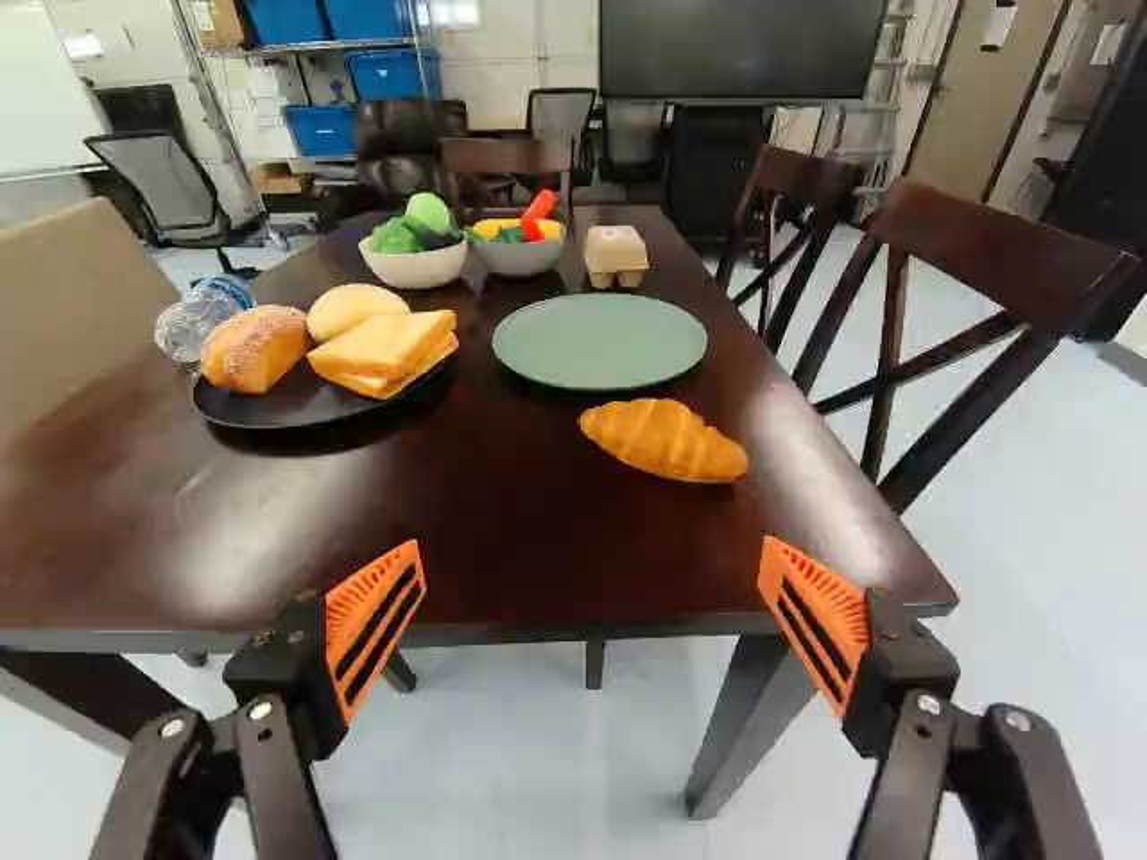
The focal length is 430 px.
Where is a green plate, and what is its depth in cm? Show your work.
Location: (586, 341)
Edge pixels: (493, 342), (707, 342)
Span in the image = 707 - 493 = 214 px
True span: about 25.0 cm
Depth = focal length * true span / span in the image = 430 * 25.0 / 214 = 50.2 cm
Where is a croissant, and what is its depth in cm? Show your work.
Location: (658, 438)
Edge pixels: (586, 411), (746, 464)
Span in the image = sqrt((746 - 586)^2 + (464 - 411)^2) = 169 px
True span: about 13.7 cm
Depth = focal length * true span / span in the image = 430 * 13.7 / 169 = 34.9 cm
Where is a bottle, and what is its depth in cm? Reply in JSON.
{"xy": [185, 323], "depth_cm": 46.6}
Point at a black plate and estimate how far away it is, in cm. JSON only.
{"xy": [300, 402], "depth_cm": 42.7}
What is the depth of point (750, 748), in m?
0.495
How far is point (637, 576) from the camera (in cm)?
27.4
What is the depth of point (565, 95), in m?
2.627
